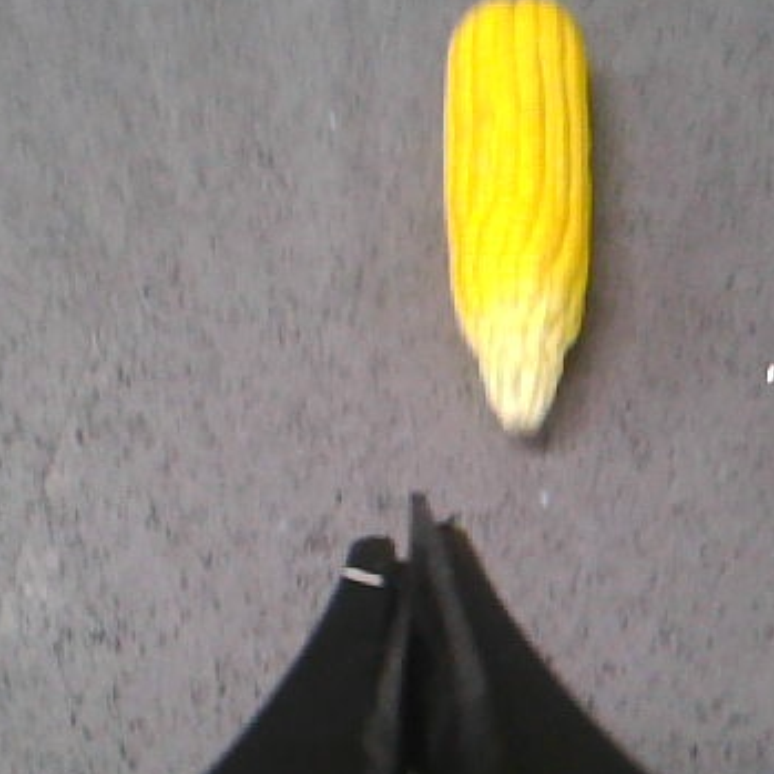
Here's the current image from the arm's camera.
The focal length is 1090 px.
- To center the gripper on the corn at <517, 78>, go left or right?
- Going by the photo, right.
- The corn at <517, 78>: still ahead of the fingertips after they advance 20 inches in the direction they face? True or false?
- false
